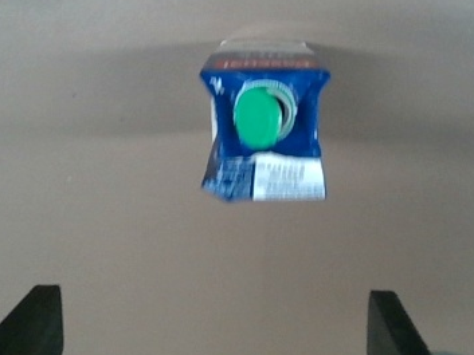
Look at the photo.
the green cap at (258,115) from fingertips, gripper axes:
right by 0.6 inches, up by 2.2 inches, forward by 4.3 inches
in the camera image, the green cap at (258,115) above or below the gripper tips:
above
